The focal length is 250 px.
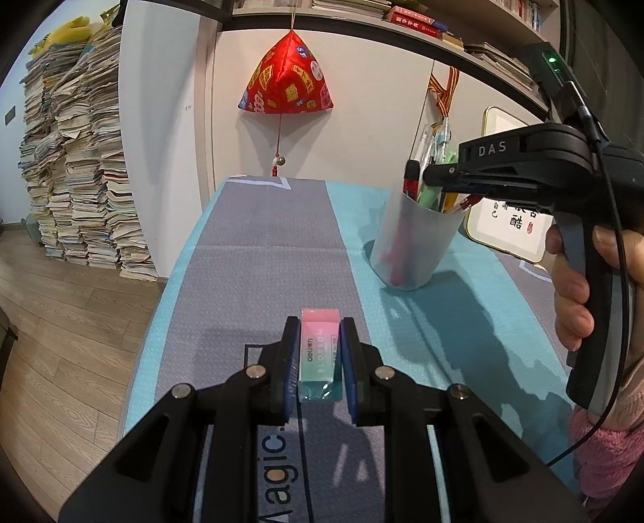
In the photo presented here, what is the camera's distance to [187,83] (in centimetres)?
36.6

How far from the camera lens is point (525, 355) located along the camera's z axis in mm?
190

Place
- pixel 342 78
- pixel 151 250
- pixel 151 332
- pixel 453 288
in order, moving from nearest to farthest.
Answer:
pixel 151 332 → pixel 453 288 → pixel 342 78 → pixel 151 250

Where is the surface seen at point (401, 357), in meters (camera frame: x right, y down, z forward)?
(0.064, 0.078, 0.184)

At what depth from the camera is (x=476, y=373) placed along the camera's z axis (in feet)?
0.573

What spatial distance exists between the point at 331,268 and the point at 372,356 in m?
0.166

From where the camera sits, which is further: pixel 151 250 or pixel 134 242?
pixel 134 242

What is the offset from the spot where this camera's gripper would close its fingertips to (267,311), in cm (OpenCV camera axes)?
(-4.6, 0.6, 6.9)

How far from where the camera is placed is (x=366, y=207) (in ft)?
1.190

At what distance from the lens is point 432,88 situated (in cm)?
45.0

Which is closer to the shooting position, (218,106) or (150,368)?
(150,368)

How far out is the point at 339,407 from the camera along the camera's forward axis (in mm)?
148

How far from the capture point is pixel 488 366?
0.590 feet

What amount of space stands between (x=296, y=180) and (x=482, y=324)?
0.349m

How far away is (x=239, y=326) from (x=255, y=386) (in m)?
0.123

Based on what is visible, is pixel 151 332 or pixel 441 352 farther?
pixel 441 352

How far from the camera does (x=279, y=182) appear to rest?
0.384 meters

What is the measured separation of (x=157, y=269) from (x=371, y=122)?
2.646 ft

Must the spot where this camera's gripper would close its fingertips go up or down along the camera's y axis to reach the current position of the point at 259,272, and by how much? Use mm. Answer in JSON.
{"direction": "up", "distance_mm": 26}

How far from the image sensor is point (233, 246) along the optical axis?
0.831ft

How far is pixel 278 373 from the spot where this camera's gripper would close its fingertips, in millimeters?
57

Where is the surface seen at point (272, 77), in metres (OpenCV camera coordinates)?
(-0.085, -0.310, 0.320)

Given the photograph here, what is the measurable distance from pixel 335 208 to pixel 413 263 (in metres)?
0.164

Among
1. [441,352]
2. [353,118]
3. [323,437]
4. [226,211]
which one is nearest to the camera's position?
[323,437]

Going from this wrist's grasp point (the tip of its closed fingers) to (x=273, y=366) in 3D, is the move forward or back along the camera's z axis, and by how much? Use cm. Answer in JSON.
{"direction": "back", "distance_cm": 5.1}

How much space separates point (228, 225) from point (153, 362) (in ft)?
0.599

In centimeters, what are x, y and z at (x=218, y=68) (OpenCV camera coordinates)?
(-24.2, -44.7, 40.0)
